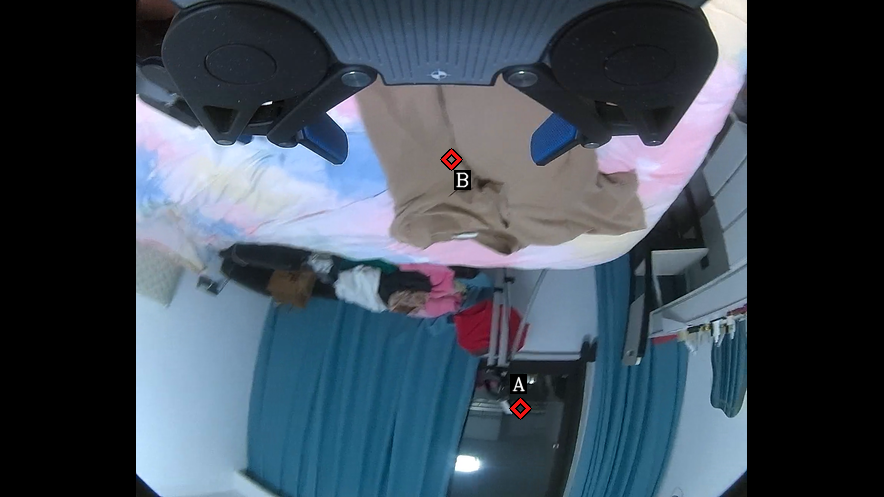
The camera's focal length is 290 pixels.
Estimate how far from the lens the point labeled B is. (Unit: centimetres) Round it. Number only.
43
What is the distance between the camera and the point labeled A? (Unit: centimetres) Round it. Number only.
156
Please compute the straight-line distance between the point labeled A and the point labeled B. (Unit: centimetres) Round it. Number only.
178
